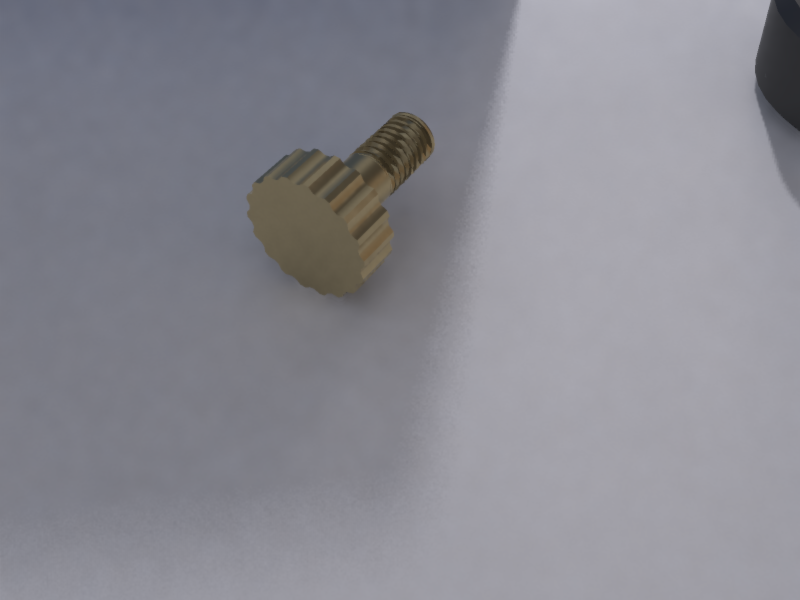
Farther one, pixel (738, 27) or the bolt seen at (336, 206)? pixel (738, 27)
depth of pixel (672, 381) about 26.7 centimetres
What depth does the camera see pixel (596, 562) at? about 23.2 centimetres
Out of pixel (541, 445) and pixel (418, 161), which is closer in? pixel (541, 445)
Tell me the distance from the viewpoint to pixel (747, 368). about 26.9 centimetres
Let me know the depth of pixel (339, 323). about 28.2 centimetres
